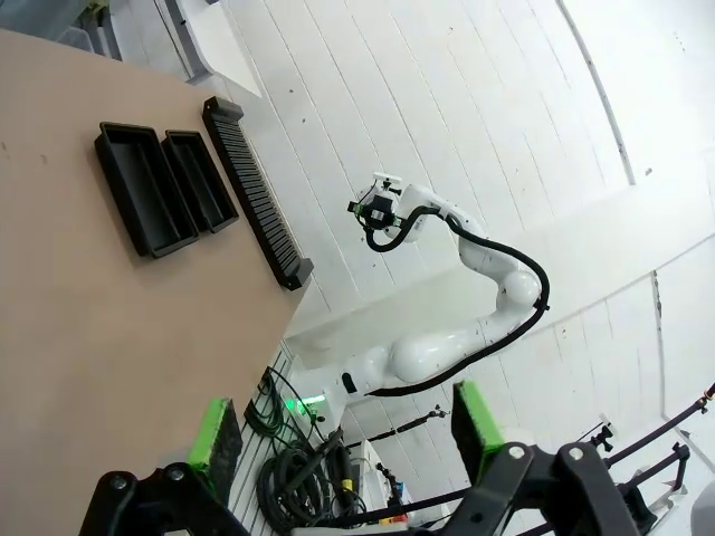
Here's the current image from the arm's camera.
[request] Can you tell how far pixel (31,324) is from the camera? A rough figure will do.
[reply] approximately 26 centimeters
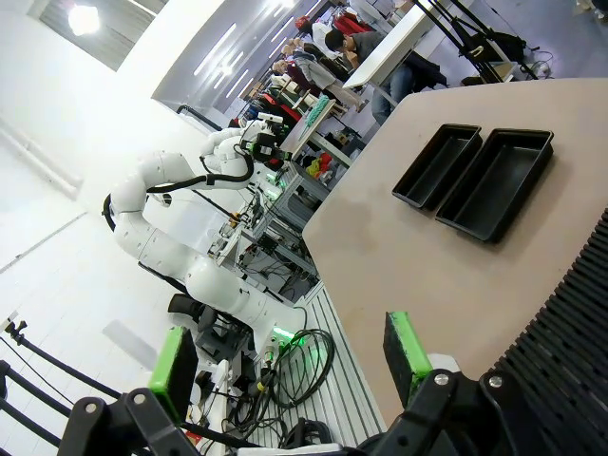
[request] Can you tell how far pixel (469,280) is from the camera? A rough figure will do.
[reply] approximately 42 centimeters
